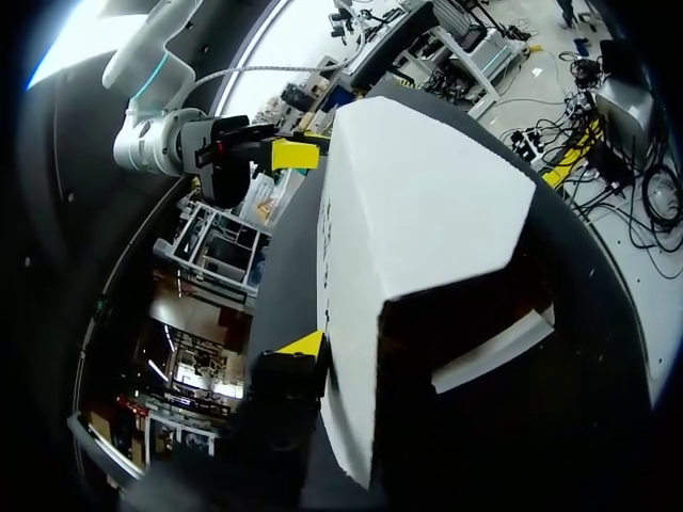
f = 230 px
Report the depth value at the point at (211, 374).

4.38 m

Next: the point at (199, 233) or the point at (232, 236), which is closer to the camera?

the point at (199, 233)

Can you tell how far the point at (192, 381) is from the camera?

4.00 m

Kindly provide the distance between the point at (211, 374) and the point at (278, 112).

6.51 m

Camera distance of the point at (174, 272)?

2.58 m

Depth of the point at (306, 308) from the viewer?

0.29 m

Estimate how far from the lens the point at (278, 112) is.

4.16 m

